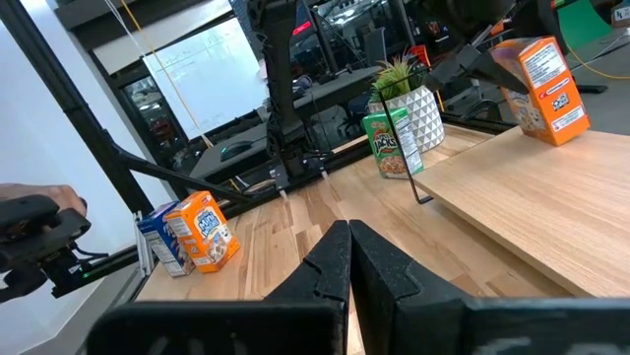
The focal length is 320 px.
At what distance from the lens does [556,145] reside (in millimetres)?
380

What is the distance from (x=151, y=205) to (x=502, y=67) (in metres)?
0.761

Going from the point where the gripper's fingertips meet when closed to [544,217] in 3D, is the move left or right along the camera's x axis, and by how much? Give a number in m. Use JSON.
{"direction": "right", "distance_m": 0.192}

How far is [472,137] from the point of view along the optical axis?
62.2cm

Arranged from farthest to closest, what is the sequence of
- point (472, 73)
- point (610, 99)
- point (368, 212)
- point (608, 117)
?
point (610, 99) > point (608, 117) > point (368, 212) > point (472, 73)

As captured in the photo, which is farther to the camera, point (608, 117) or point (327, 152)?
point (608, 117)

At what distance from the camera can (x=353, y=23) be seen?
8.785 feet

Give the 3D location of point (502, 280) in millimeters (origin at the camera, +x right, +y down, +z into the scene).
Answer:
(173, 96, 301)

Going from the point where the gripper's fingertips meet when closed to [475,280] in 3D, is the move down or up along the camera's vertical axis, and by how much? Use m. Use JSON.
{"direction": "down", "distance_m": 0.081}

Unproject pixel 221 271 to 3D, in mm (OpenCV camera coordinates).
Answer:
(-169, 158, 546)

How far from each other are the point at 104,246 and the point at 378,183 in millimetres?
2867

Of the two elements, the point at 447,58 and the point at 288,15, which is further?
the point at 288,15

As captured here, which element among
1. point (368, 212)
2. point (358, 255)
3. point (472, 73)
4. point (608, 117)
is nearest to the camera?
point (358, 255)

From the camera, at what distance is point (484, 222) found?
12.41 inches

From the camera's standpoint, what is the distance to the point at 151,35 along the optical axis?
2.712 meters

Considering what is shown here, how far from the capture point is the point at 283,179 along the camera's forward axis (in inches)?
31.00

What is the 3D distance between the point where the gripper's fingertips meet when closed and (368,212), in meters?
0.426

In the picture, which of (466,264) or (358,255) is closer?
(358,255)

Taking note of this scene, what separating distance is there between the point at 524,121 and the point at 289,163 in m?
0.483

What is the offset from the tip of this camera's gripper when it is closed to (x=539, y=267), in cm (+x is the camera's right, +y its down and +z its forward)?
(16.3, 5.1, 14.1)

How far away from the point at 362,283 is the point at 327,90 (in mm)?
1149

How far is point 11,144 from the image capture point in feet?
7.490

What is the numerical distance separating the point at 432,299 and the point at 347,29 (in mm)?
2928

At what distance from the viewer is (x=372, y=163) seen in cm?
72.7

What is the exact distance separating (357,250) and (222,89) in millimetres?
2965

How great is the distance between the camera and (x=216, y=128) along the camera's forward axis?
2.819 metres

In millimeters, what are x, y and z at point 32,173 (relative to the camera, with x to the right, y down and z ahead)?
(-2140, -47, 2352)
